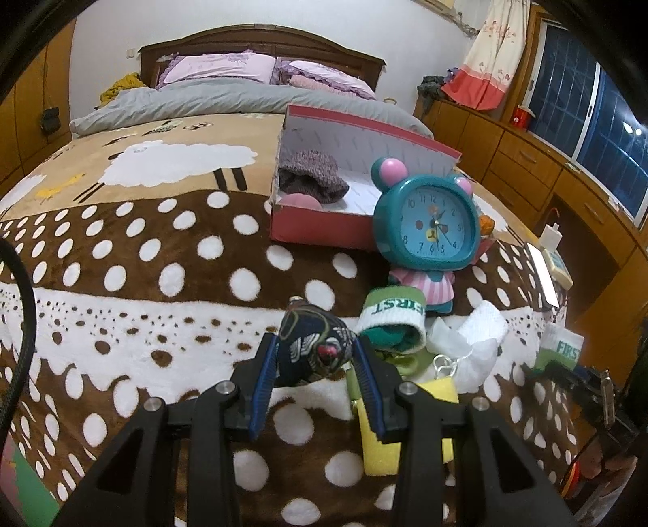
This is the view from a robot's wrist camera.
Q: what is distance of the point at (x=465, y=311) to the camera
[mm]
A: 240 mm
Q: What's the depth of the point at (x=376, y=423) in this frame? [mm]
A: 66 mm
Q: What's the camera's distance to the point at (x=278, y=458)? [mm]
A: 128 mm
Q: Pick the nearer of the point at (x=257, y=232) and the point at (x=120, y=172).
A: the point at (x=257, y=232)
